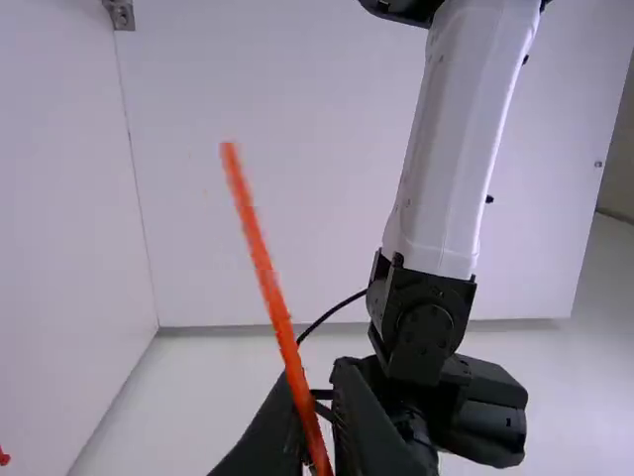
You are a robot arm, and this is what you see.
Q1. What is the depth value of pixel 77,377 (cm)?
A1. Depth: 57.0 centimetres.

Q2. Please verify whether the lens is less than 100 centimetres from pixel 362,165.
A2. yes

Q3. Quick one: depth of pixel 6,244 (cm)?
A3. Approximately 43.3 centimetres.

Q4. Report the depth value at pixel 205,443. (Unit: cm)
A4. Its depth is about 62.7 centimetres.

